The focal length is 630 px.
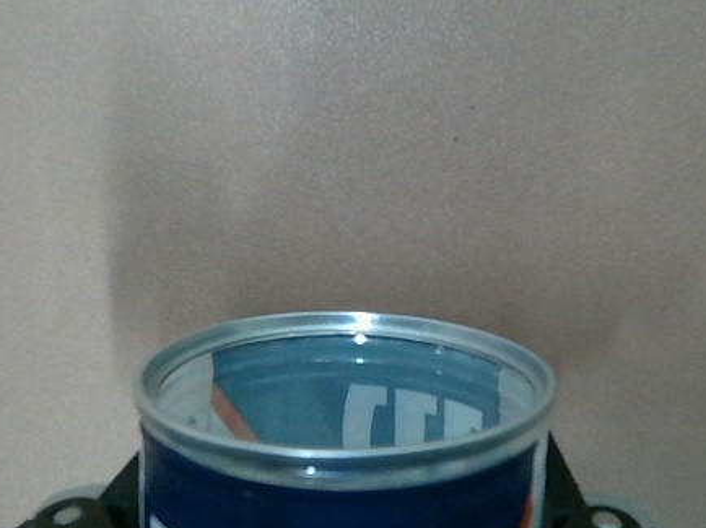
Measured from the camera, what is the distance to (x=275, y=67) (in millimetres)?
149

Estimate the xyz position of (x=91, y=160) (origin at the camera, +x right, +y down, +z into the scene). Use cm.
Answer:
(-6.4, -2.6, 15.7)

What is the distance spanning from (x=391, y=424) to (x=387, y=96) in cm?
7.7

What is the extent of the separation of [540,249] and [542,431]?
0.139 ft

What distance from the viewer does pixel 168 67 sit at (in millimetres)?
151

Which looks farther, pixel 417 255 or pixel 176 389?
pixel 417 255

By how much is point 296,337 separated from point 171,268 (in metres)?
0.037

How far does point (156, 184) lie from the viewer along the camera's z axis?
15.7 cm

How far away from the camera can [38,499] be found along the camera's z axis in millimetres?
176

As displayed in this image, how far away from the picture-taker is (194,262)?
0.523 feet

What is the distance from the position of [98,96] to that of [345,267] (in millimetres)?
73

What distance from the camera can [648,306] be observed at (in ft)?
0.491

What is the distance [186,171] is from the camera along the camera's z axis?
6.12 inches

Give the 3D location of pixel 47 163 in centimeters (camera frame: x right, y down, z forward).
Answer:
(-7.5, -2.5, 15.9)

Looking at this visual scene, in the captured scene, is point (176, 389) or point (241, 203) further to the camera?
point (241, 203)

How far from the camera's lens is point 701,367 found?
0.151m

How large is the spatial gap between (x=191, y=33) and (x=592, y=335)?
0.398 ft

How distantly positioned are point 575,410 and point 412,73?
0.302ft

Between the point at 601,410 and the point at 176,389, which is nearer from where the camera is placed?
the point at 176,389

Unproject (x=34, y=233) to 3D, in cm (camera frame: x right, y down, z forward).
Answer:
(-7.9, -0.8, 16.2)

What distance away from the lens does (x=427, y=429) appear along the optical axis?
5.77 inches
